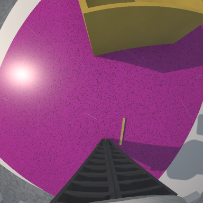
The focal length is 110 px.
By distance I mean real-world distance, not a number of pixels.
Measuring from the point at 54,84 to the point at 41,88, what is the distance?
0.068ft

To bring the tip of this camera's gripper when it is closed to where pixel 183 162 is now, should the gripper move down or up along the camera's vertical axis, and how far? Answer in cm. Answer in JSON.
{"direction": "down", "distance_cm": 5.6}

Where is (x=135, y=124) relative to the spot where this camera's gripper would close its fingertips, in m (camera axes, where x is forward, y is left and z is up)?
(0.004, -0.039, 0.021)

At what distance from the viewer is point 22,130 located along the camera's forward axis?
0.146 metres

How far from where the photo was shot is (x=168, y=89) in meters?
0.140

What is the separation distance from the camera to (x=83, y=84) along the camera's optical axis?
0.141m

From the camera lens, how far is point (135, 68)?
139mm

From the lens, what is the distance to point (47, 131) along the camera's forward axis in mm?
145

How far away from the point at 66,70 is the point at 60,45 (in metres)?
0.037

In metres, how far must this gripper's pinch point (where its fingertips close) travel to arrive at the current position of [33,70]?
0.139

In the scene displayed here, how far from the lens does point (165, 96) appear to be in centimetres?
14.0

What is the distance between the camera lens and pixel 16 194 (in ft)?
3.702

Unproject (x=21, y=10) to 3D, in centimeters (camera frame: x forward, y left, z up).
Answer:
(13.3, 15.6, 17.6)

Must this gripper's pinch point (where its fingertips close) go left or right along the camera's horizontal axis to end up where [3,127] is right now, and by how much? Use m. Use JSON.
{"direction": "left", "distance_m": 0.179}

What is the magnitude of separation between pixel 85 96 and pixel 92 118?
2.9cm

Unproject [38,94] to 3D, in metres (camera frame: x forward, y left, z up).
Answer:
(0.142, 0.086, 0.010)

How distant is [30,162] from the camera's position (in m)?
0.149

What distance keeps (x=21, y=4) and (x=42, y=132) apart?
0.831 ft

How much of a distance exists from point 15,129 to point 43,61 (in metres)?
0.119

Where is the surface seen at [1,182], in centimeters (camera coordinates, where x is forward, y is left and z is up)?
(112.2, 180.5, -147.3)

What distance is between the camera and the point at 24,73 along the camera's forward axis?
0.141m

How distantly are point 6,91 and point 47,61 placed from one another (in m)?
0.090
